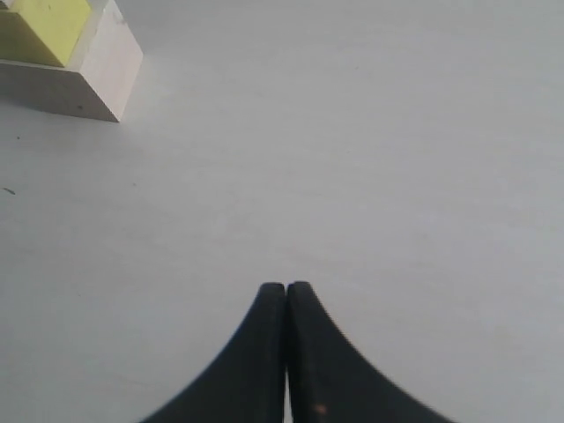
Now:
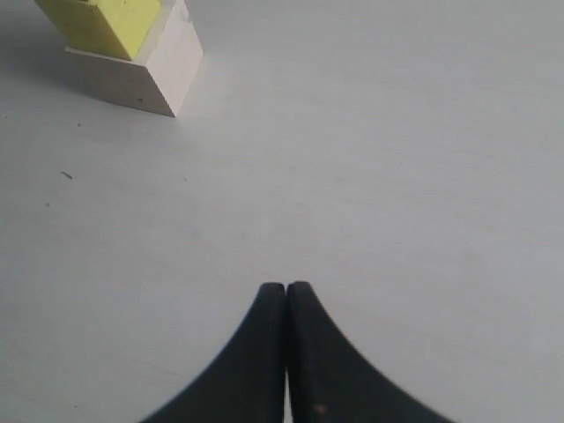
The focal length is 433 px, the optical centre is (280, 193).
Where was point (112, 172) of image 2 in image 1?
[56, 183]
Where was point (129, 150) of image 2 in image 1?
[72, 159]
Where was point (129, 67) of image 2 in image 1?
[62, 74]
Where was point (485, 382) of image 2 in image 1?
[441, 355]
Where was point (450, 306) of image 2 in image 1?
[404, 286]
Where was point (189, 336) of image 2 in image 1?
[149, 343]
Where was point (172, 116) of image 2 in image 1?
[115, 122]
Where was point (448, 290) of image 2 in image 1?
[401, 270]
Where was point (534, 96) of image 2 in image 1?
[470, 76]
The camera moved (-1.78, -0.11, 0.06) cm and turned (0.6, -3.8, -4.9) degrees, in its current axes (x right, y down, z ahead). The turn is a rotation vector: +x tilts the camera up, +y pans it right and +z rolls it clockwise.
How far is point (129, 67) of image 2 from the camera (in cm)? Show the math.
Match in image 1: (62, 74)
Lens distortion: small
With the camera's turn undone = (62, 74) rotated by (-0.6, 3.8, 4.9) degrees = (108, 66)
Disparity in x = 108 − 129 = -21 px
Pixels from centre = 108 − 280 = -172 px
Depth = (focal length × move right − pixels from centre × move ahead) / disparity = (433 × (-1.78) − (-172) × 0.06) / (-21) = (-770.74 − (-10.32)) / (-21) = -760.42 / (-21) = 36.2 cm
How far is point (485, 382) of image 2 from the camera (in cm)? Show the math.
Match in image 1: (441, 355)
Lens distortion: small
With the camera's turn undone = (441, 355) rotated by (-0.6, 3.8, 4.9) degrees = (460, 379)
Disparity in x = 460 − 485 = -25 px
Pixels from centre = 460 − 280 = 180 px
Depth = (focal length × move right − pixels from centre × move ahead) / disparity = (433 × (-1.78) − 180 × 0.06) / (-25) = (-770.74 − 10.8) / (-25) = -781.54 / (-25) = 31.3 cm
